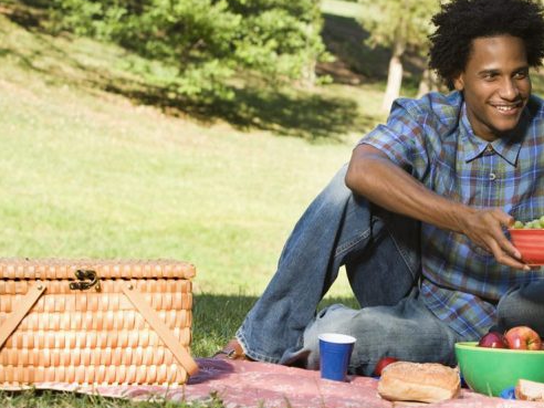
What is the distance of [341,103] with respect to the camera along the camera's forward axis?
91.9 feet

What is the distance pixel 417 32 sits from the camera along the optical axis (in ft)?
85.2

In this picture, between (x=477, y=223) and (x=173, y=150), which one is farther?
(x=173, y=150)

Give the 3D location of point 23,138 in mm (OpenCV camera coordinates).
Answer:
(-3748, -990, 19866)

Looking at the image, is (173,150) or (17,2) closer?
(173,150)

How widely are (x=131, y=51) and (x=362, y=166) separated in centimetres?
2324

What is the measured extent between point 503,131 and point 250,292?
22.5ft

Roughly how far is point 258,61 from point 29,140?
4659 mm

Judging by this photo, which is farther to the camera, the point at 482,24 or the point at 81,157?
the point at 81,157

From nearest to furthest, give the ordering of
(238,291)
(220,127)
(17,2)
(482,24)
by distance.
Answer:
(482,24)
(238,291)
(220,127)
(17,2)

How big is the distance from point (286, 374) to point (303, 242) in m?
0.58

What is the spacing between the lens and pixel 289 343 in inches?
207

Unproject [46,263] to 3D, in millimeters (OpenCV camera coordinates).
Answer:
(-759, 202, 4434)

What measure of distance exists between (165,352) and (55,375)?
0.37 metres

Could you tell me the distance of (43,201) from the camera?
53.9ft

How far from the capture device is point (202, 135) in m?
22.8

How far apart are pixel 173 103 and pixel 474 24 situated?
1928 cm

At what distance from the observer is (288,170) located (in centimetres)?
2136

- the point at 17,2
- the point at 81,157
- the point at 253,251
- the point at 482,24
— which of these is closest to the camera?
the point at 482,24

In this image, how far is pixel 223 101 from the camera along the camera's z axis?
25462 mm

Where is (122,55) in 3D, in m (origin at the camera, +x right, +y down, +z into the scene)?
(-3.11, -3.09, 27.11)

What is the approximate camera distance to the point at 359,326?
16.6 feet

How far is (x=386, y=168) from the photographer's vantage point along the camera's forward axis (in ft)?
16.2
